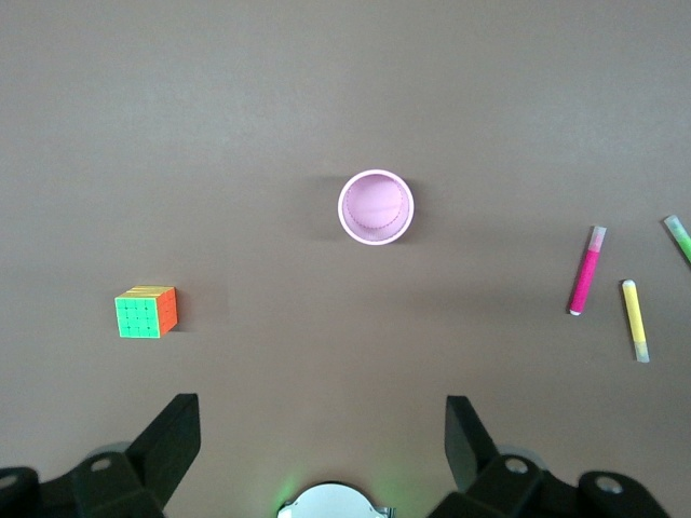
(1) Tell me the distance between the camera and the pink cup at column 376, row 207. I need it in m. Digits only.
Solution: 0.585
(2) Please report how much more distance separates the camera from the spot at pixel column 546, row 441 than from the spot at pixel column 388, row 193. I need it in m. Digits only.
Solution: 0.089
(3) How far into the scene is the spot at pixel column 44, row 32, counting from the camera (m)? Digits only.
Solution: 0.555
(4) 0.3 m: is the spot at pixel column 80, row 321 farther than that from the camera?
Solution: Yes.
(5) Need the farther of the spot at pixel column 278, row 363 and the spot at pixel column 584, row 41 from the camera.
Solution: spot at pixel column 278, row 363
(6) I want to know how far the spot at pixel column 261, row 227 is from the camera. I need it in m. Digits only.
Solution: 0.604
